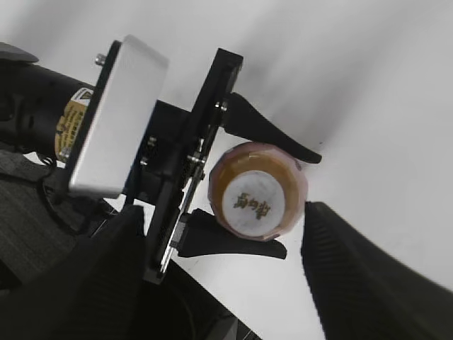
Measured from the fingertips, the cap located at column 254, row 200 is 4 cm away.
